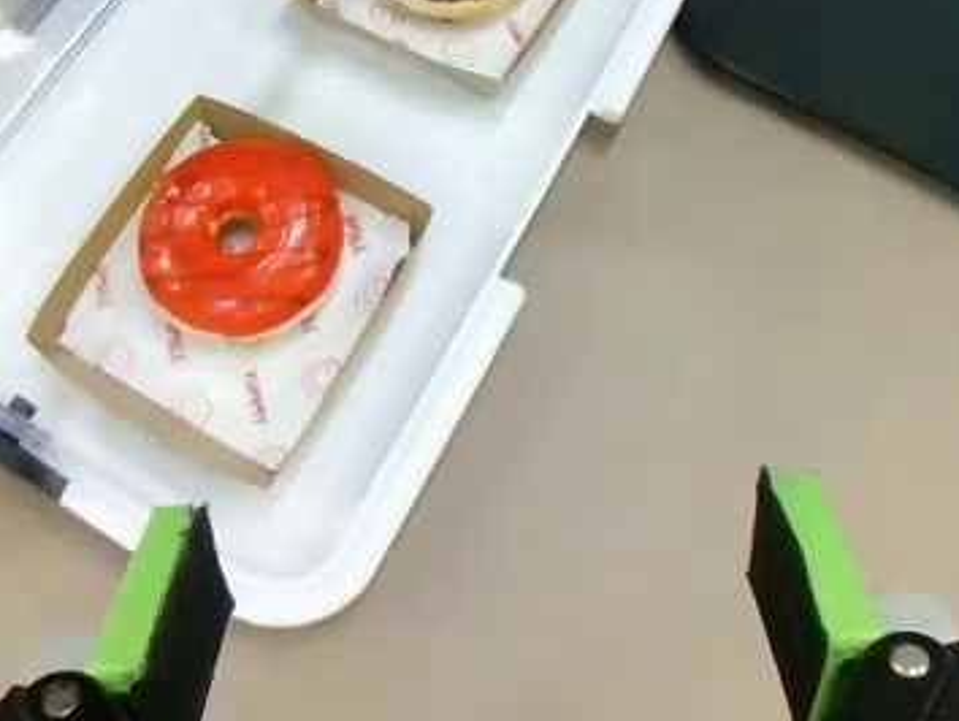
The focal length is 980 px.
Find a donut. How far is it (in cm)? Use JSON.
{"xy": [242, 242], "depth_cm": 45.0}
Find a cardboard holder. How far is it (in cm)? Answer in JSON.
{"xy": [223, 120], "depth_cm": 45.8}
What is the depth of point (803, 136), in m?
0.49
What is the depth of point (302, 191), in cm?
42.8
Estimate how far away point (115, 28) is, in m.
0.50
